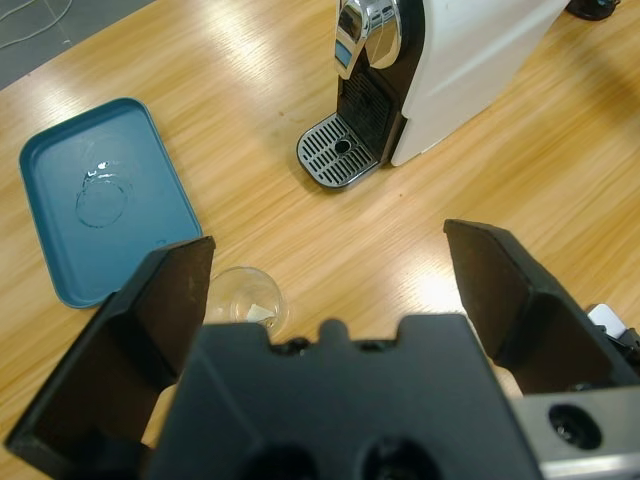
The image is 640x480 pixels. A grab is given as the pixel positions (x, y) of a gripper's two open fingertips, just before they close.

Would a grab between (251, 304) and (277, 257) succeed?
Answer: Yes

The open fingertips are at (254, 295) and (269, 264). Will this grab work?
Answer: Yes

